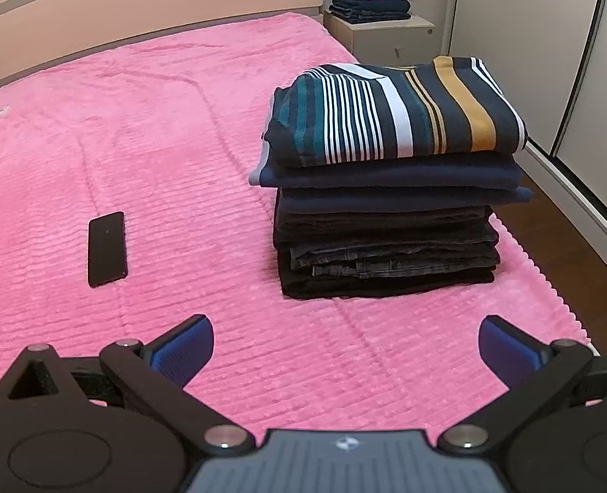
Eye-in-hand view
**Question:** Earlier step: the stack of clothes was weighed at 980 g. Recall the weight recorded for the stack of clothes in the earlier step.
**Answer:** The stack of clothes was recorded as weighing 980 g.

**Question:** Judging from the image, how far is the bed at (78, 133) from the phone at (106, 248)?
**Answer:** ~526 mm

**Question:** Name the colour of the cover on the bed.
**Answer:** Bright pink

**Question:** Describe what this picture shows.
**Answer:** A robot gripper is positioned over a bed with a pink cover, on which a stack of folded clothes and a black phone are lying.

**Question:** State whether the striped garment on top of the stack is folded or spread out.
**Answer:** The striped garment is folded.

